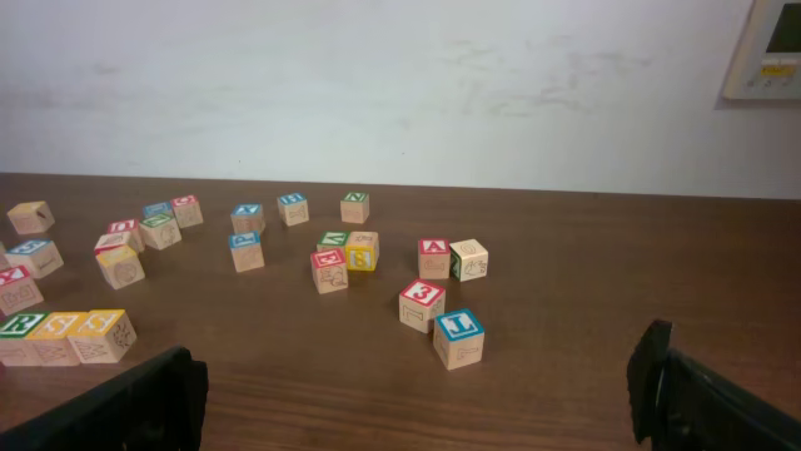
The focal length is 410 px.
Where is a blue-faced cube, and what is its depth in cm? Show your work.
Pixel: (457, 326)
Edges: (451, 312), (466, 365)
Size in the image = √((466 - 451)² + (365 - 312)²) = 55 px
Actual size ≈ 4.2 cm
Distance = focal length × actual size / size in the image = 410 × 4.2 / 55 = 31.3 cm
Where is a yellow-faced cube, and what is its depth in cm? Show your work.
Pixel: (31, 218)
Edges: (24, 203), (39, 232)
Size in the image = √((39 - 24)² + (232 - 203)²) = 33 px
Actual size ≈ 4.0 cm
Distance = focal length × actual size / size in the image = 410 × 4.0 / 33 = 49.7 cm
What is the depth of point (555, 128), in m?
0.57
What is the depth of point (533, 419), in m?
0.28
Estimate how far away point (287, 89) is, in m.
0.59
